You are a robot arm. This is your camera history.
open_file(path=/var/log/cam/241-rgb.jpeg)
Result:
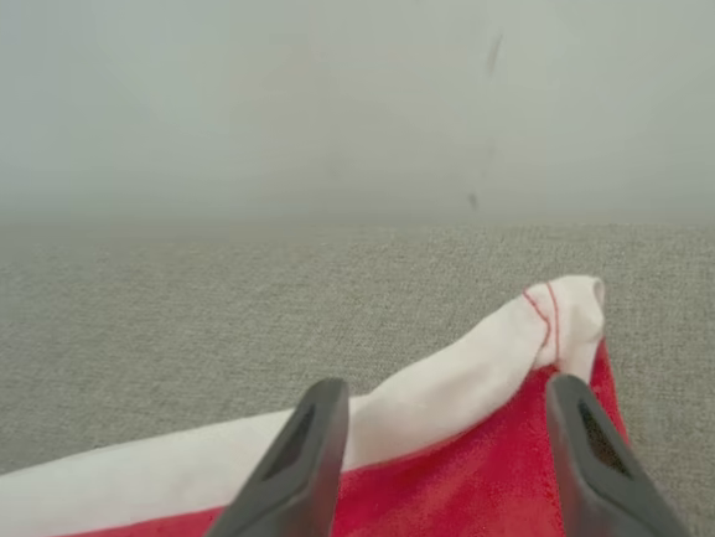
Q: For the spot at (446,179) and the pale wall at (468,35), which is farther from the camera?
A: the spot at (446,179)
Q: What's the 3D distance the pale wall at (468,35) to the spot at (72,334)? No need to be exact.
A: 21 cm
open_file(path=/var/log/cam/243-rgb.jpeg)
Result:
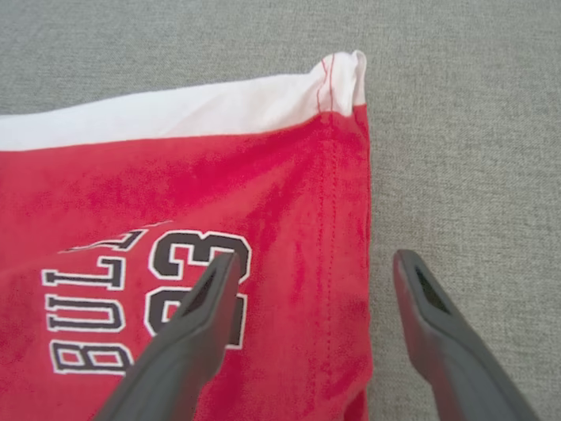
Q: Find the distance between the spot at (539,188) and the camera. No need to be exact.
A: 17 cm
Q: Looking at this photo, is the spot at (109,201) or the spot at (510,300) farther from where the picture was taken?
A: the spot at (109,201)
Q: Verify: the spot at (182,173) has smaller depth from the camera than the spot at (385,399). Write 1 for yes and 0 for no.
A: 0
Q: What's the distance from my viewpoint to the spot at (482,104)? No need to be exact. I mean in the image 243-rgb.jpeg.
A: 19 cm
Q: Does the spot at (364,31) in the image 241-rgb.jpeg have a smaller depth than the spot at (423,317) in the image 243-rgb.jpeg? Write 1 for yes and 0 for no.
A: 0
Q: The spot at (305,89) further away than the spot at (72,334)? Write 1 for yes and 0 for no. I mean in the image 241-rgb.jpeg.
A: 1
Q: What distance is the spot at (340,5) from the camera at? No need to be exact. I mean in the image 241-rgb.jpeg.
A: 30 cm
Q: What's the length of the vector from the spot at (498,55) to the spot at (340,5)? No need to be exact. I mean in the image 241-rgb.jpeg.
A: 8 cm
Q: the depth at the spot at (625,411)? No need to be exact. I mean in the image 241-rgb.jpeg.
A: 16 cm
